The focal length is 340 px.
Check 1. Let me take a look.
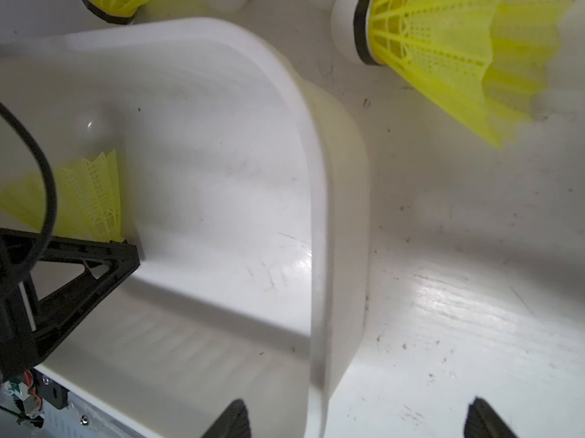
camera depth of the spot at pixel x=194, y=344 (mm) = 213
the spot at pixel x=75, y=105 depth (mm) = 246
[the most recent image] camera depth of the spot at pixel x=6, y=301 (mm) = 161
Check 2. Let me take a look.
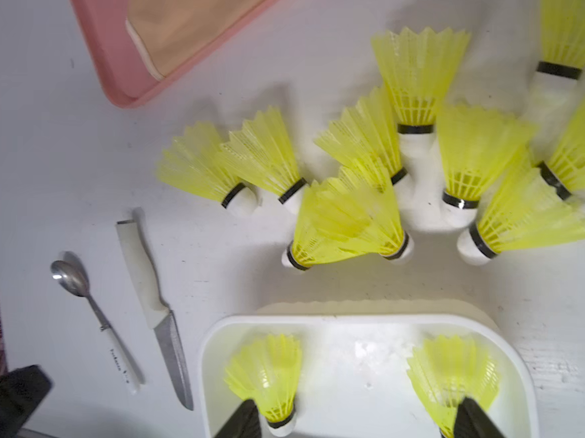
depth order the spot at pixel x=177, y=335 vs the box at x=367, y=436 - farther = spot at pixel x=177, y=335
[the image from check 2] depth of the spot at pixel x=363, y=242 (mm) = 226
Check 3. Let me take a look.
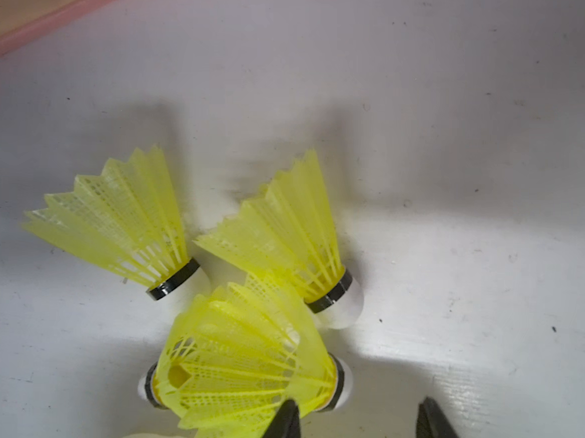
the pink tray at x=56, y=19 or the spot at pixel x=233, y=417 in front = spot at pixel x=233, y=417
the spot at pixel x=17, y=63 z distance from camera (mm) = 225
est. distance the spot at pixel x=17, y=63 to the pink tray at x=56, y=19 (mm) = 39
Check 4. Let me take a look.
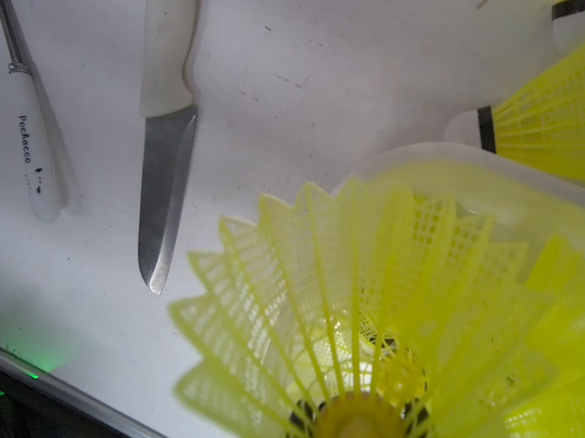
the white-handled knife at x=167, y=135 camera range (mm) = 200
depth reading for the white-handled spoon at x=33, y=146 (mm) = 211
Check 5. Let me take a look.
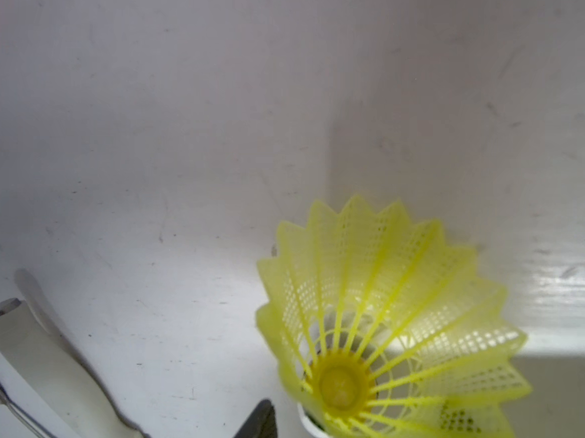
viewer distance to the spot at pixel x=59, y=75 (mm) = 137
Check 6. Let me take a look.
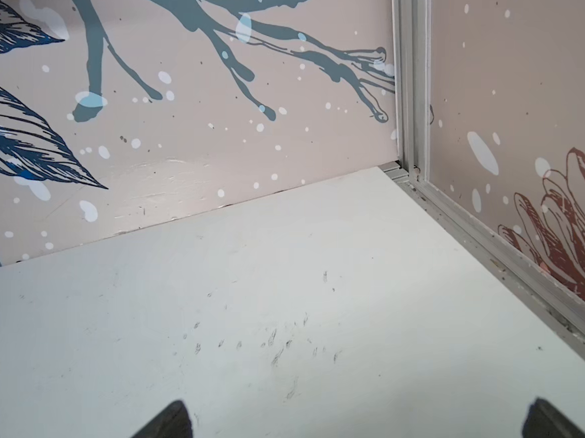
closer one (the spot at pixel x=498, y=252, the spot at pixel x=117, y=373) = spot at pixel x=117, y=373
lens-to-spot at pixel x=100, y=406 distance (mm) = 257
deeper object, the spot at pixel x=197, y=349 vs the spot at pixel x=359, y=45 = spot at pixel x=359, y=45
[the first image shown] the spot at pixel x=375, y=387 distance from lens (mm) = 169
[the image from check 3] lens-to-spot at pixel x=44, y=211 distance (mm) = 167
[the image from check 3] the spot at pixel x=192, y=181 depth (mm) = 198
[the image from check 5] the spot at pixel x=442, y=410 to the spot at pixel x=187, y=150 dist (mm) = 106
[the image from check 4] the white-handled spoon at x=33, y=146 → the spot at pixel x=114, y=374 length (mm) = 130
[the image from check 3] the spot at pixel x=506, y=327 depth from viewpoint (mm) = 154
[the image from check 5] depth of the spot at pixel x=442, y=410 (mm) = 71
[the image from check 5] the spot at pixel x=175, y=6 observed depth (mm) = 106
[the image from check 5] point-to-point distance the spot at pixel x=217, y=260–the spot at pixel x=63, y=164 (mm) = 73
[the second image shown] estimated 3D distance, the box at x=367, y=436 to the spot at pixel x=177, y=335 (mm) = 213
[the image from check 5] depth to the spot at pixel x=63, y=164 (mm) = 154
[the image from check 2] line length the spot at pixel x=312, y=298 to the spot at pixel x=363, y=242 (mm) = 91
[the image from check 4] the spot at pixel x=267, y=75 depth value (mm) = 185
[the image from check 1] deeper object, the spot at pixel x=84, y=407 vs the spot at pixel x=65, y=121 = spot at pixel x=84, y=407
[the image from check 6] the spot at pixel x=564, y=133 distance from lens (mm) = 274
